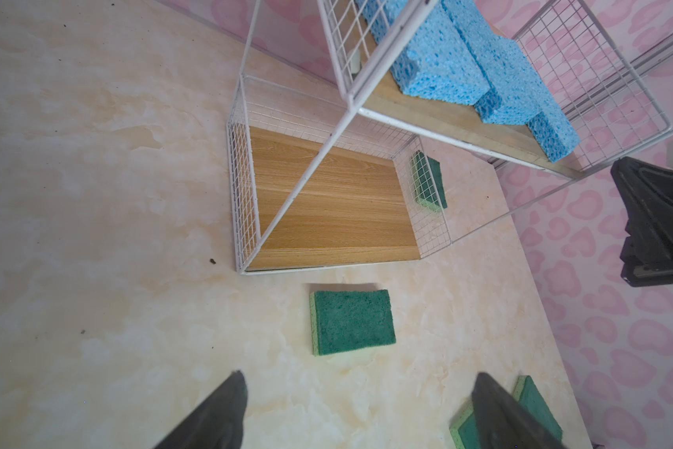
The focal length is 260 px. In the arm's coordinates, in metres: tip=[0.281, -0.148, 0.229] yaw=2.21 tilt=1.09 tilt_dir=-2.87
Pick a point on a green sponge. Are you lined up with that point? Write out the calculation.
Green sponge: pixel (350, 316)
Spot straight below the gripper: (231, 389)
Error right in the picture: about 0.119 m
Error up in the picture: about 0.076 m
Picture right, in the arm's axes = (cos(yaw), sin(yaw)) = (cos(2.21), sin(2.21)) = (-0.597, 0.803)
Picture up, in the arm's axes = (-sin(yaw), cos(yaw)) = (-0.803, -0.597)
Move = error right * picture right + error up * picture up = 0.119 * (-0.597, 0.803) + 0.076 * (-0.803, -0.597) = (-0.132, 0.050) m
Target = tip + move = (0.281, -0.148) + (-0.132, 0.050) = (0.149, -0.098) m
Distance to move = sqrt((-0.132)^2 + 0.050^2) = 0.141 m
Lined up (within 0.02 m)? 0.141 >= 0.02, so no
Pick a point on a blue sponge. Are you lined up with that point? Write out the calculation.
Blue sponge: pixel (434, 69)
Spot straight below the gripper: (231, 389)
Error right in the picture: about 0.017 m
Error up in the picture: about 0.135 m
Picture right, in the arm's axes = (cos(yaw), sin(yaw)) = (cos(2.21), sin(2.21)) = (-0.597, 0.803)
Picture up, in the arm's axes = (-sin(yaw), cos(yaw)) = (-0.803, -0.597)
Move = error right * picture right + error up * picture up = 0.017 * (-0.597, 0.803) + 0.135 * (-0.803, -0.597) = (-0.119, -0.067) m
Target = tip + move = (0.281, -0.148) + (-0.119, -0.067) = (0.162, -0.215) m
Distance to move = sqrt((-0.119)^2 + (-0.067)^2) = 0.137 m
Lined up (within 0.02 m)? 0.137 >= 0.02, so no
